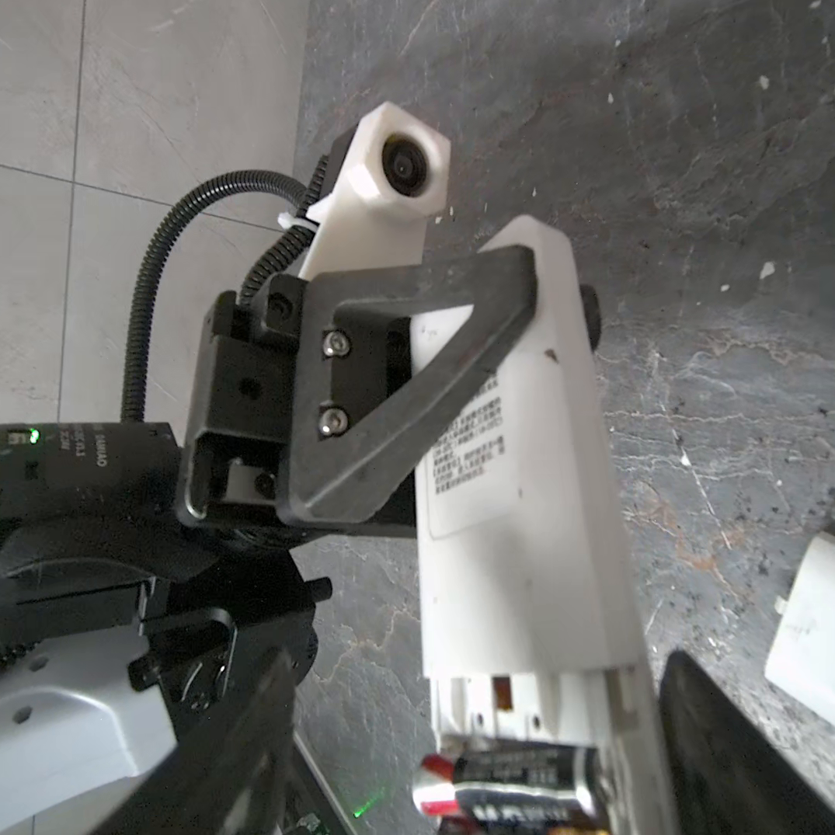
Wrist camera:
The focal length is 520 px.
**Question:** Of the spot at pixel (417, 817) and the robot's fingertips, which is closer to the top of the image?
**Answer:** the robot's fingertips

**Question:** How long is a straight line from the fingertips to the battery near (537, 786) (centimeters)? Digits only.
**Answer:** 1.9

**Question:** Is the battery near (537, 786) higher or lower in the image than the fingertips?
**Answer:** lower

